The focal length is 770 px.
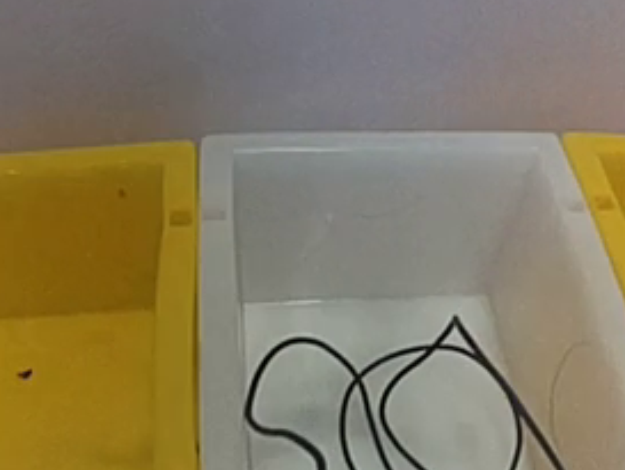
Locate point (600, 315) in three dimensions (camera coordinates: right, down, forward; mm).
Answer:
(81, 22, 206)

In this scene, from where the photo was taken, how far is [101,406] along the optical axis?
26.4 cm

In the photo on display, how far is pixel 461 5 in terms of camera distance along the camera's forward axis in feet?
0.86

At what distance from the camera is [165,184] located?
0.23 metres

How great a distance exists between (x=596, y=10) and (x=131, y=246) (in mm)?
191

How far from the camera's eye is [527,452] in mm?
256

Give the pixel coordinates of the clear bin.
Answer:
[376,205]

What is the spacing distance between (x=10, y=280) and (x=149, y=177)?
0.07 meters

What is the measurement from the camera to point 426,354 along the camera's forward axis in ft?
0.92

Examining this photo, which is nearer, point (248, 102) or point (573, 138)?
point (573, 138)

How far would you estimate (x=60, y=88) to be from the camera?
25.6cm

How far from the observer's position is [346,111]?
288 mm

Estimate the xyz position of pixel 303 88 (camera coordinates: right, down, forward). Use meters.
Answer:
(-0.004, -0.053, 0.277)

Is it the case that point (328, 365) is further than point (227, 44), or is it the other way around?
point (328, 365)

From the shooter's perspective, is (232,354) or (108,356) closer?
(232,354)

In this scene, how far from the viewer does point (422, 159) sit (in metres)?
0.25

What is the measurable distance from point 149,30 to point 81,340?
0.383 ft

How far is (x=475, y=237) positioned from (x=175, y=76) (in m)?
0.12
